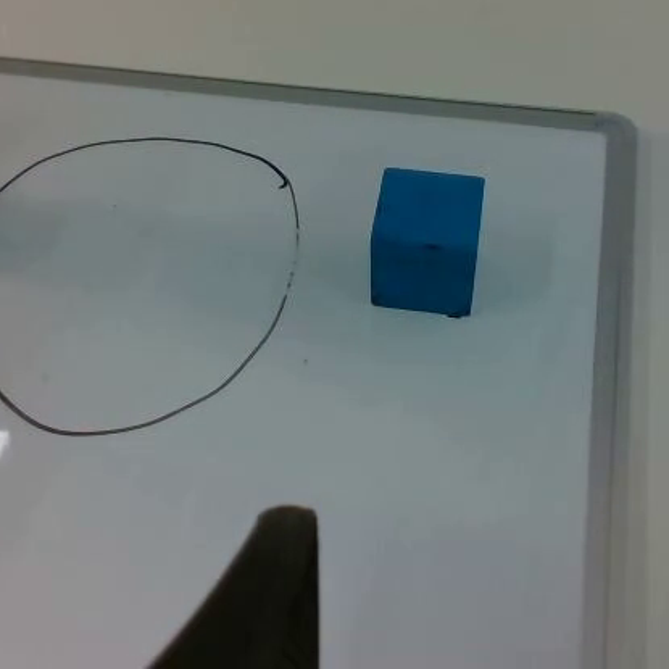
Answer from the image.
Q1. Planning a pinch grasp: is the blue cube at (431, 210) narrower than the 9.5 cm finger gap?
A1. Yes

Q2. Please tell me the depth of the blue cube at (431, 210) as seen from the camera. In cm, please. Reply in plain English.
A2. It's 45 cm away.

